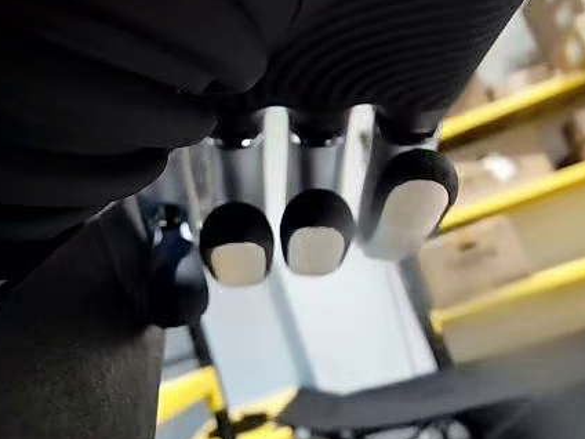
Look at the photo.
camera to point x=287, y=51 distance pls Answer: around 7.8 centimeters
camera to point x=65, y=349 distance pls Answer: around 7.1 centimeters
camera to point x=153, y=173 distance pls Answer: around 7.5 centimeters
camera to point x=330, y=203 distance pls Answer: around 11.9 centimeters
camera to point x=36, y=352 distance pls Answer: around 6.4 centimeters
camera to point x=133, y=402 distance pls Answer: around 8.8 centimeters
